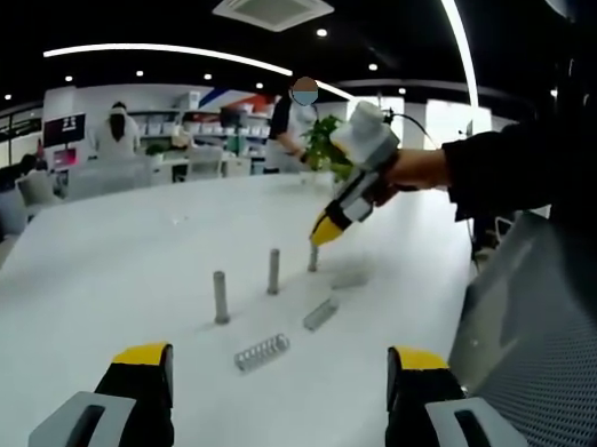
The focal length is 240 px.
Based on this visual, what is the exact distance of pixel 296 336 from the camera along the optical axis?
0.226 metres

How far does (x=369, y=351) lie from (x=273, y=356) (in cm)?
9.4

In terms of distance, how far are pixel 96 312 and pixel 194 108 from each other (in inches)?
192.20

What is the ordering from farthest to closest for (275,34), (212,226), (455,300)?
(275,34)
(212,226)
(455,300)

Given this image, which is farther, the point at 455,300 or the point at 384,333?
the point at 455,300

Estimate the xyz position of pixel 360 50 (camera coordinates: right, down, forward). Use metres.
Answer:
(1.074, -2.914, 3.237)

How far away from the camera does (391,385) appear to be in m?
0.079

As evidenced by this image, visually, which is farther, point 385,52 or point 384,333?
point 385,52

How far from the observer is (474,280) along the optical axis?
0.342 meters

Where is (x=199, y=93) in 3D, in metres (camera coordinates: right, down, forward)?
(-1.937, -2.639, 4.067)

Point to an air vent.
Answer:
[272,1]

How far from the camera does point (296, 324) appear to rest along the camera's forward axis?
24.5 cm

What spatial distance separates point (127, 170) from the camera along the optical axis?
1082 mm

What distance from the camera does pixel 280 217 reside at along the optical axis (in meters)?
0.620

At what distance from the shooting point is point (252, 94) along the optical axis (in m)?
4.836

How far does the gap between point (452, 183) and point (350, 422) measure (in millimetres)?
306

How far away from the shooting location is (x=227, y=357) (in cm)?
18.9

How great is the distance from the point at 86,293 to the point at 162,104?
4.871 m
